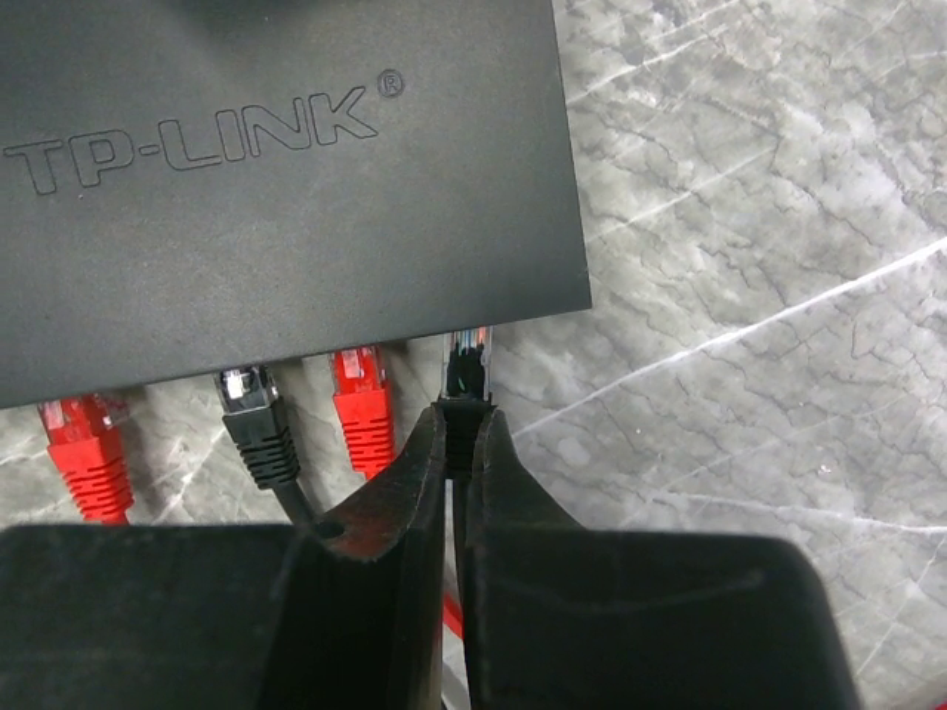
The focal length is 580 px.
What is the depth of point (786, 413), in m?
0.163
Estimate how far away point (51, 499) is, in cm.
16.2
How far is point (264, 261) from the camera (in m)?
0.128
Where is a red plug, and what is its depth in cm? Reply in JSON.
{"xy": [86, 451], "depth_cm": 14.9}
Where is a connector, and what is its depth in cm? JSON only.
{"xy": [363, 391], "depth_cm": 14.4}
